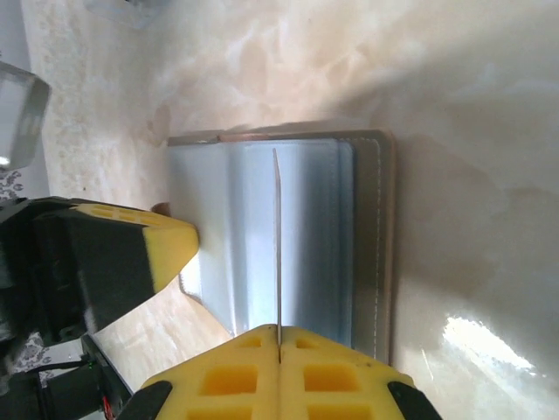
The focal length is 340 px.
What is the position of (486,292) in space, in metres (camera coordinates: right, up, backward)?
(0.056, -0.021, -0.093)

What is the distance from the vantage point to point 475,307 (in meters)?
0.096

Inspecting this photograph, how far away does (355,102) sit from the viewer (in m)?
0.115

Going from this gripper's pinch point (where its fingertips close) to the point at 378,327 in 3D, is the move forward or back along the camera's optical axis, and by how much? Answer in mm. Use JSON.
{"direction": "forward", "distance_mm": 27}

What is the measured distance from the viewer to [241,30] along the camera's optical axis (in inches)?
6.09

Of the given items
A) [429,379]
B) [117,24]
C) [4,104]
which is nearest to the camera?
[429,379]

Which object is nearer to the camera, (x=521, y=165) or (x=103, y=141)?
(x=521, y=165)

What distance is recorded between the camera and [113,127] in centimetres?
30.5

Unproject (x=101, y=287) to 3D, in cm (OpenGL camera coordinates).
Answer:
(-8.3, -3.4, -15.9)

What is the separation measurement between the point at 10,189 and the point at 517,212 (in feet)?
2.525

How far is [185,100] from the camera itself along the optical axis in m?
0.202

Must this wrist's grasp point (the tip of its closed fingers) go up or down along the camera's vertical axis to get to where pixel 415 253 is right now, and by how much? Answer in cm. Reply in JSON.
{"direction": "up", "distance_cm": 2.3}

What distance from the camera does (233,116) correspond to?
0.168 meters

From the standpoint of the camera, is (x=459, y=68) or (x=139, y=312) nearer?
(x=459, y=68)

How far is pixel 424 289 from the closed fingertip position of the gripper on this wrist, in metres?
0.048

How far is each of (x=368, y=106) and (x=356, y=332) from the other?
0.261ft

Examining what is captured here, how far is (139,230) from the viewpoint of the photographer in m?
0.162

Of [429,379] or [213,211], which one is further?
[213,211]

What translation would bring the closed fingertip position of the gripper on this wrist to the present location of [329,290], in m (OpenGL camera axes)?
(0.018, 0.007, -0.033)

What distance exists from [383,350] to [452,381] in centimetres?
2.4

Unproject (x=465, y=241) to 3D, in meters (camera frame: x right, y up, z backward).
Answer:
(0.052, -0.008, -0.095)

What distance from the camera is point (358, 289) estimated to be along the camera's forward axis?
122 millimetres

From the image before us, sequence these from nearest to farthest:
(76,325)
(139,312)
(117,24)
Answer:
(76,325), (117,24), (139,312)

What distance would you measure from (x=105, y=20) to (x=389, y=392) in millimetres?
338

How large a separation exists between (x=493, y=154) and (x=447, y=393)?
0.073 metres

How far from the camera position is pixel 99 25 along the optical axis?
298 millimetres

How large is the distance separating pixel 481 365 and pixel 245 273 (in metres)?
0.100
